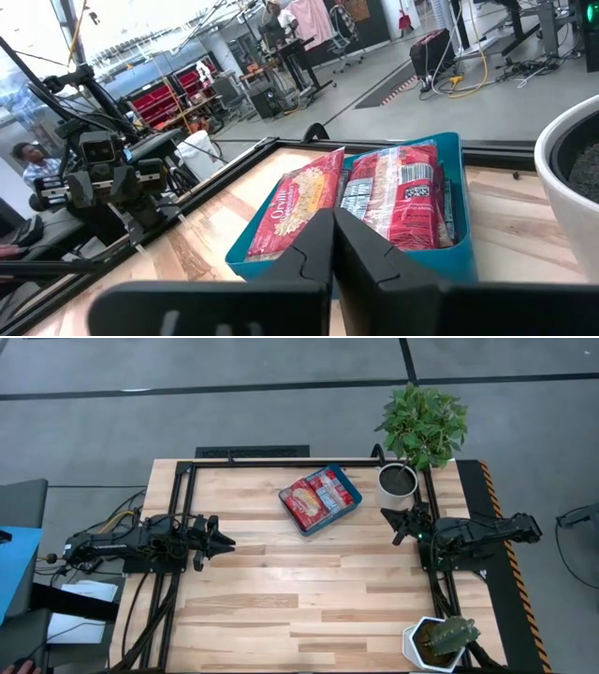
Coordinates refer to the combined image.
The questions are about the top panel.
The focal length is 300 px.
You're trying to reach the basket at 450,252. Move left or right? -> Right.
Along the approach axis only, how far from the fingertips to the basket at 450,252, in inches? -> Approx. 3.7 in.
